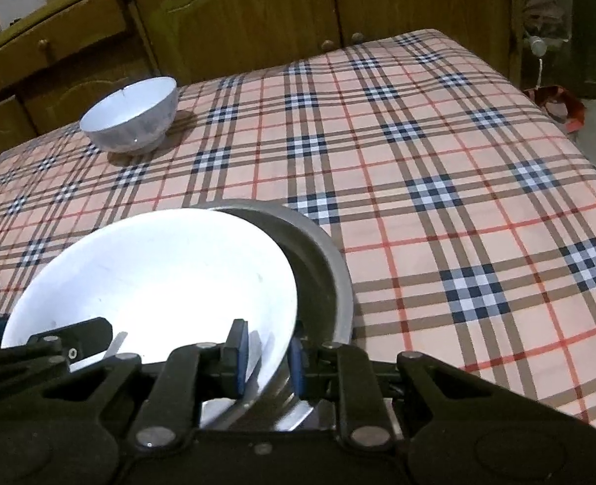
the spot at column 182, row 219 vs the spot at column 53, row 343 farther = spot at column 182, row 219
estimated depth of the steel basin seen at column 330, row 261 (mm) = 191
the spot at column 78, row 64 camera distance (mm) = 643
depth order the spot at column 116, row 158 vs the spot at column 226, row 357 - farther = spot at column 116, row 158
